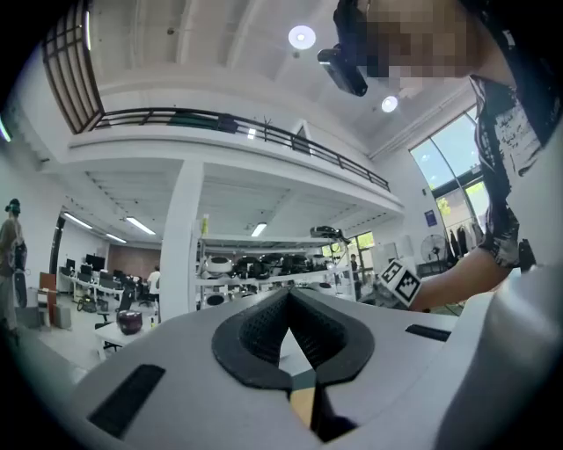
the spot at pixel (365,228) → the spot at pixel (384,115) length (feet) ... 14.6
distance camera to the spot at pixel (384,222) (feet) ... 13.5
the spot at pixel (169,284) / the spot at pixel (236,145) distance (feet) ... 5.3
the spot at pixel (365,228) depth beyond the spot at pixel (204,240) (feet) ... 11.8
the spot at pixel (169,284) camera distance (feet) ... 2.7
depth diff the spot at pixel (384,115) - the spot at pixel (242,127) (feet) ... 4.6
